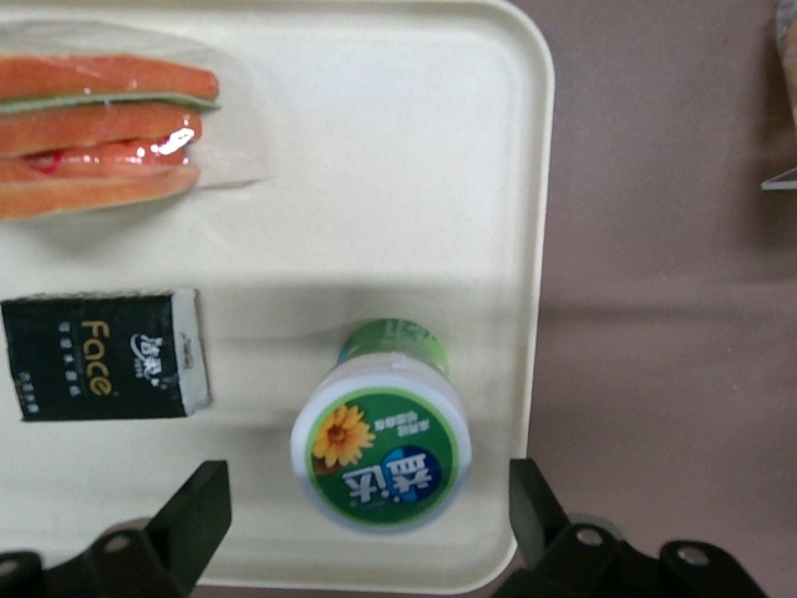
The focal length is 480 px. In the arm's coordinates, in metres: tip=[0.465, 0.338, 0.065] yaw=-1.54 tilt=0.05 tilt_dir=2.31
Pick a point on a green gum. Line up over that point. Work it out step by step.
Green gum: at (380, 450)
Where the gripper would land: (373, 464)
Gap right in the picture ~ 0.003 m
Gap up in the picture ~ 0.011 m
Picture right, in the arm's axes = (cos(yaw), sin(yaw)) = (cos(-1.54), sin(-1.54)) = (0.031, -1.000)
Picture up, in the arm's axes = (-sin(yaw), cos(yaw)) = (1.000, 0.031)
Move = gap right * picture right + gap up * picture up = 0.003 * (0.031, -1.000) + 0.011 * (1.000, 0.031) = (0.011, -0.003) m
Goal = tip + move = (0.465, 0.338) + (0.011, -0.003) = (0.476, 0.335) m
Length of the move = sqrt(0.011**2 + (-0.003)**2) = 0.011 m
Lined up before moving (within 0.02 m)? 0.011 < 0.02, so yes
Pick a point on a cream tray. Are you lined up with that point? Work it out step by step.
Cream tray: at (411, 150)
Where the gripper would land: (373, 464)
Gap right in the picture ~ 0.012 m
Gap up in the picture ~ 0.108 m
Picture right, in the arm's axes = (cos(yaw), sin(yaw)) = (cos(-1.54), sin(-1.54)) = (0.031, -1.000)
Picture up, in the arm's axes = (-sin(yaw), cos(yaw)) = (1.000, 0.031)
Move = gap right * picture right + gap up * picture up = 0.012 * (0.031, -1.000) + 0.108 * (1.000, 0.031) = (0.108, -0.009) m
Goal = tip + move = (0.465, 0.338) + (0.108, -0.009) = (0.573, 0.329) m
Length of the move = sqrt(0.108**2 + (-0.009)**2) = 0.108 m
Lined up (within 0.02 m)? 0.108 >= 0.02, so no
